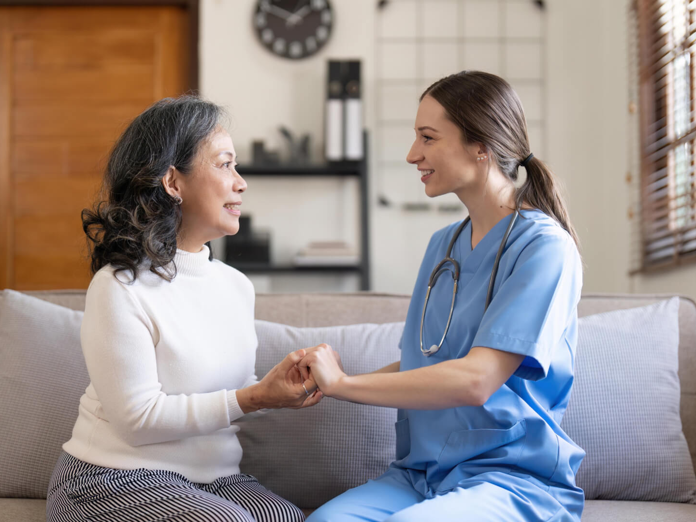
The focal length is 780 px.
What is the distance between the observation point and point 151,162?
144 centimetres

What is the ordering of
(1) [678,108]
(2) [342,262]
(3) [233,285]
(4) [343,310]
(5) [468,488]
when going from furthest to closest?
(2) [342,262] > (1) [678,108] > (4) [343,310] > (3) [233,285] > (5) [468,488]

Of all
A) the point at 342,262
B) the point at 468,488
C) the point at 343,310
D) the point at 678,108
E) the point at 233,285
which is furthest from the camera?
the point at 342,262

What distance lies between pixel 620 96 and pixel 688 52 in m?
0.71

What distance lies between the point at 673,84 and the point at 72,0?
2.74 metres

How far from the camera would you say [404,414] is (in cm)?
148

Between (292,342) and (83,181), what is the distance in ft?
7.93

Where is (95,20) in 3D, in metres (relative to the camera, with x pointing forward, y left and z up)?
(3.80, 1.23, 1.17)

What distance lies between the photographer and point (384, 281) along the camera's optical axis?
12.3ft

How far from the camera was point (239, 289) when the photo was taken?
1566 millimetres

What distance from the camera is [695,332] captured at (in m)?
1.85

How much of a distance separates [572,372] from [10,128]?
3288 mm

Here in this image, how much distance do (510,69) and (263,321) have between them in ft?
8.03

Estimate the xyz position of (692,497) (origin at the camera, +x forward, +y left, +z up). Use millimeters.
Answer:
(1626, -719, -494)

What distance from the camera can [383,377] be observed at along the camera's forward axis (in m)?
1.26

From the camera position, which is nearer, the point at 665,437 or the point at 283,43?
the point at 665,437

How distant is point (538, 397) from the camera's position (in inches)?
52.8

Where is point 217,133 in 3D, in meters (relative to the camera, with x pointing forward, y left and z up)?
(1.52, 0.25, 0.25)

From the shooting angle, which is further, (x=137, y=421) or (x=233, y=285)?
(x=233, y=285)

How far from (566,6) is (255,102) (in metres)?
1.57

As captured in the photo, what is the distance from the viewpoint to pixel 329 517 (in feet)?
4.05

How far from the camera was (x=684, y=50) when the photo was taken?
2.77 meters

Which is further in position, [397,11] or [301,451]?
[397,11]
